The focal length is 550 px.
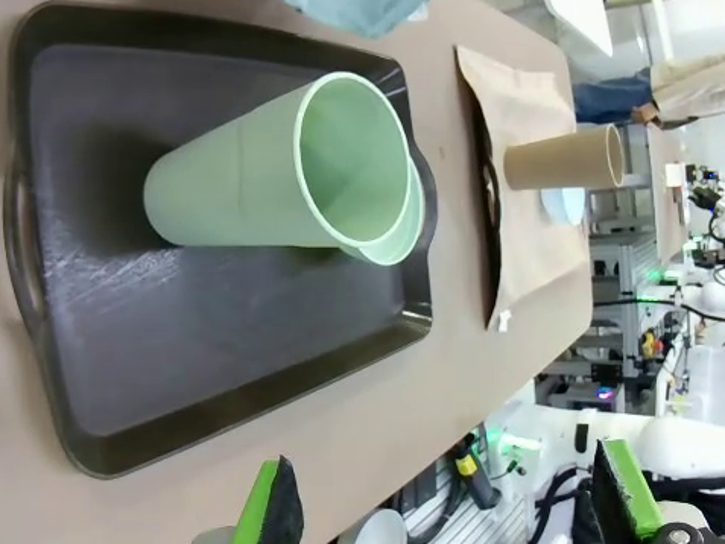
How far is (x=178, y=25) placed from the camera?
341mm

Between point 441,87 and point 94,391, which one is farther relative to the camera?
point 441,87

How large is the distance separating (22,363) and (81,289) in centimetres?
5.9

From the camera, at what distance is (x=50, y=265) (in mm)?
294

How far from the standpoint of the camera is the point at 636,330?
2230 mm

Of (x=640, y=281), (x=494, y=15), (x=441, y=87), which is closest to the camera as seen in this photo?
(x=441, y=87)

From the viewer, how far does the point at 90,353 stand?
31.3cm

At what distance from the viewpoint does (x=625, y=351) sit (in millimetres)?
2270

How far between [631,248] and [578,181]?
6.245 feet

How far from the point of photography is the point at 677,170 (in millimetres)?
2456

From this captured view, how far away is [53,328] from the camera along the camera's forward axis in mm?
295

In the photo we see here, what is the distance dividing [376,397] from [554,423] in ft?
2.025

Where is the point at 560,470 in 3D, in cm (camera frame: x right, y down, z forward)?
(39.2, 40.0, 101.2)

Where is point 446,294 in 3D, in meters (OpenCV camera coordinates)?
(0.098, 0.026, 0.647)

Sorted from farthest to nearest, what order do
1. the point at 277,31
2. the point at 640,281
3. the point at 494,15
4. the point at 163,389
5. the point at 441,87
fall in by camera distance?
the point at 640,281, the point at 494,15, the point at 441,87, the point at 277,31, the point at 163,389

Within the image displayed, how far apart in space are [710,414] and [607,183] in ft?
7.064

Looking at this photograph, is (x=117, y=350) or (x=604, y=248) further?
(x=604, y=248)

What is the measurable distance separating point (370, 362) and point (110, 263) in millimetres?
245

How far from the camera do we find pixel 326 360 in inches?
18.40

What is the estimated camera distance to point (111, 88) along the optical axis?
326mm

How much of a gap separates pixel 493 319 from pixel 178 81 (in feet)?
1.670

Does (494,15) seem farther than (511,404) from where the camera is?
No

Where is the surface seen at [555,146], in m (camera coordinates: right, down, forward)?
(0.259, -0.171, 0.705)
